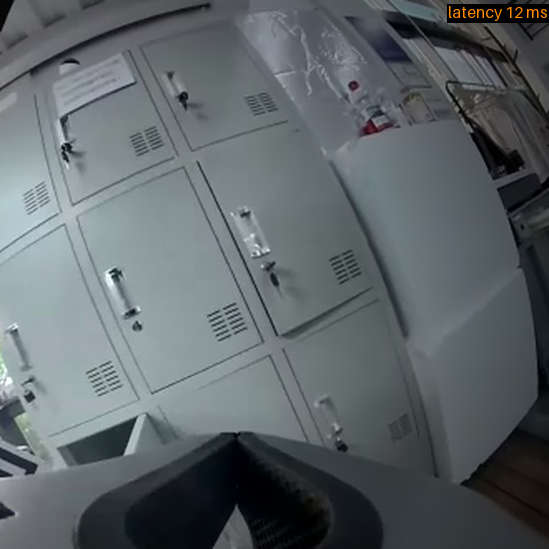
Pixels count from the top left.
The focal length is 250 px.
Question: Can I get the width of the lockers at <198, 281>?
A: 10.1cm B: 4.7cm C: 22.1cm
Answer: C

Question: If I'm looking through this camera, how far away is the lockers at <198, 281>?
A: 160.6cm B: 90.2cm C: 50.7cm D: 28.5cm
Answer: C

